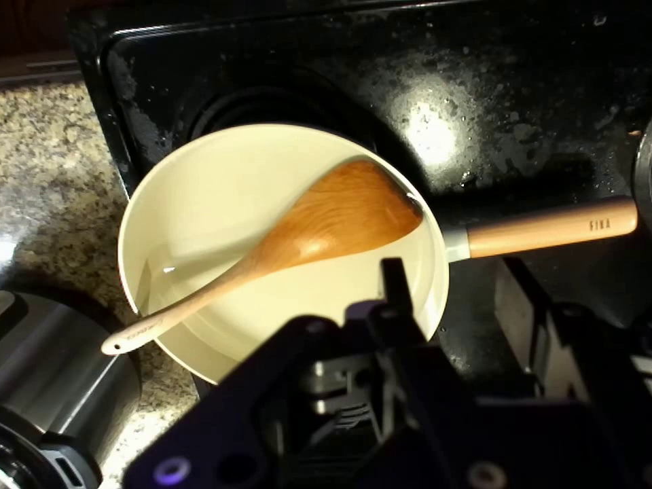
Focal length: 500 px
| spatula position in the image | (288, 245) |
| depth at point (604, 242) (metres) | 0.472 |
